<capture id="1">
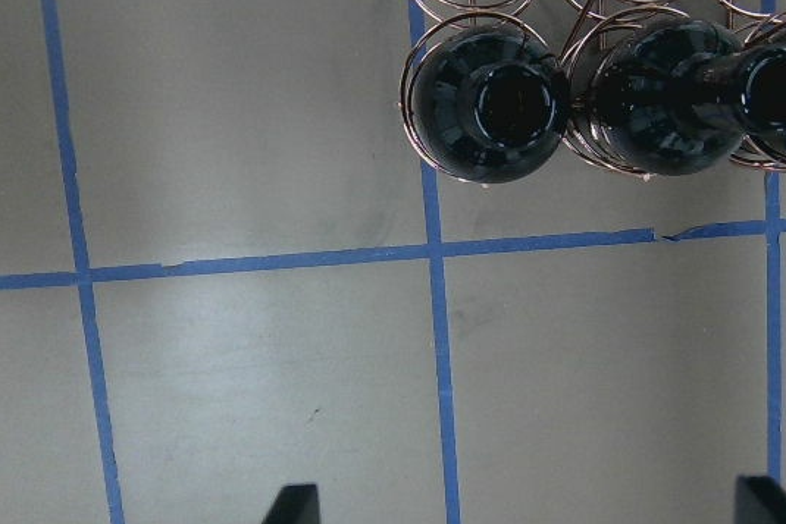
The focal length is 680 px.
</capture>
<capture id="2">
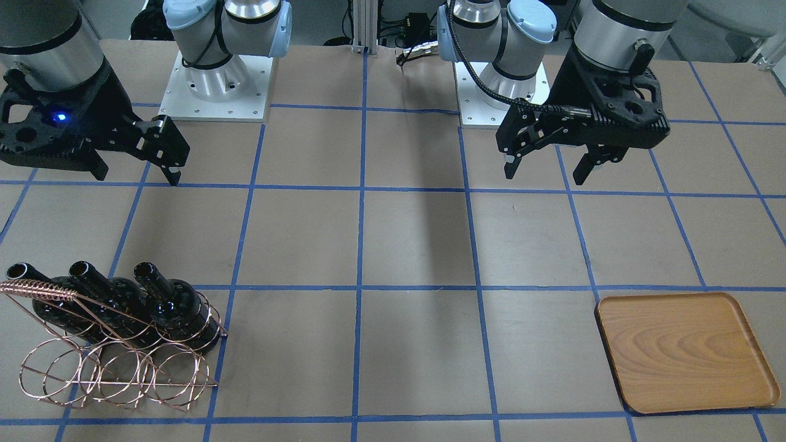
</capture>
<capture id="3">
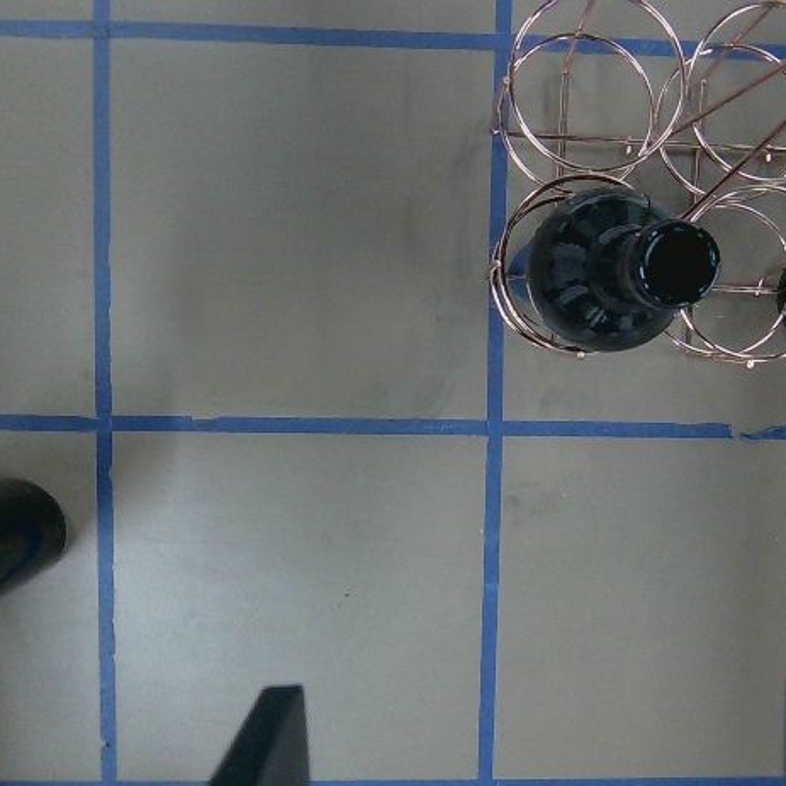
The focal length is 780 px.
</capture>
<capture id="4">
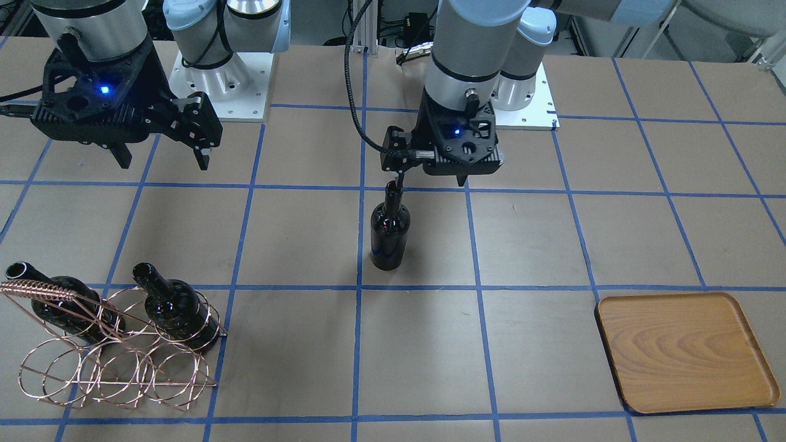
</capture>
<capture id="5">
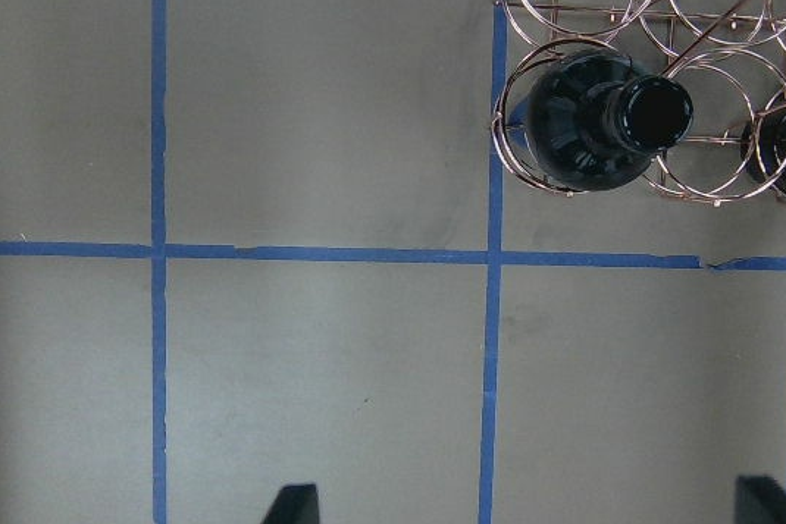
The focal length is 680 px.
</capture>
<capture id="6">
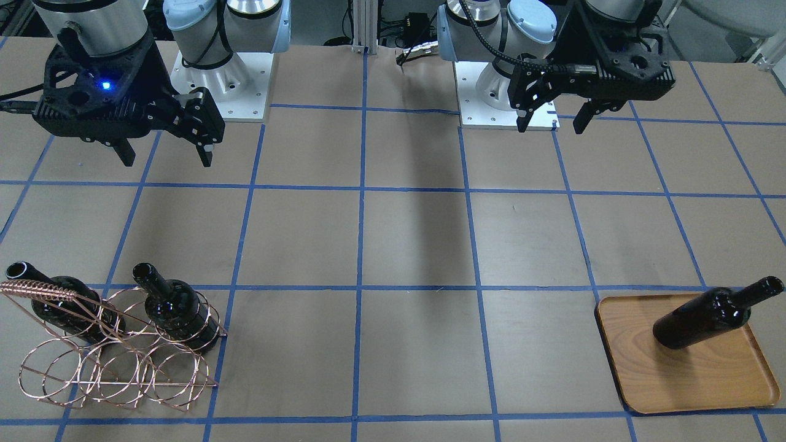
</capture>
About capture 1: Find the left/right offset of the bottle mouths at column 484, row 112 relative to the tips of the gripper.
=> 0.3in to the left
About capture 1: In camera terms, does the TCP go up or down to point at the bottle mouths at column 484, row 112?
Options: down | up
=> up
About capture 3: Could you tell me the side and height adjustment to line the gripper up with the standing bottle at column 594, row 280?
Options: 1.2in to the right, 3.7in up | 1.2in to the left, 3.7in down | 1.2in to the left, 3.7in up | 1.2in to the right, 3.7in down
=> 1.2in to the right, 3.7in up
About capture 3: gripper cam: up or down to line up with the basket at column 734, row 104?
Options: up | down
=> up
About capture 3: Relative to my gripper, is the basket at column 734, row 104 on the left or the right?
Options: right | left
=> right
